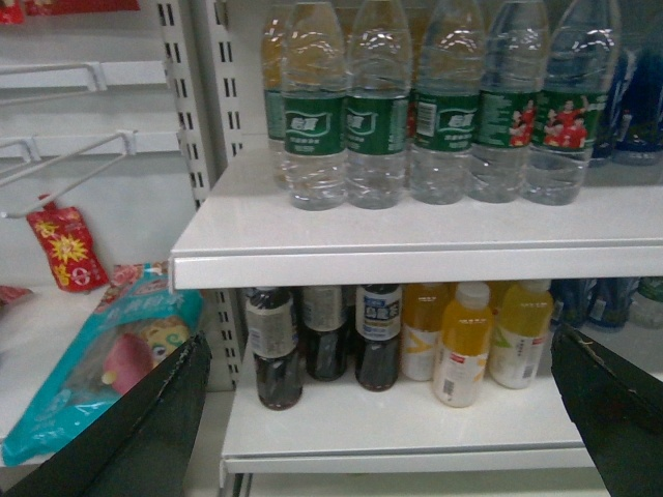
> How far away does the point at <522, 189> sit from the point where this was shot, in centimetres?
47.0cm.
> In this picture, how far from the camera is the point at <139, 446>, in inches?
2.7in.
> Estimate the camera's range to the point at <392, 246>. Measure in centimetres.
38.3cm.
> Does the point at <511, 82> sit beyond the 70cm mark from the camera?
No.
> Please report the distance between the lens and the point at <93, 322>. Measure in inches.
25.8in.
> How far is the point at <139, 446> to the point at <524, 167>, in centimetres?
46.9cm.
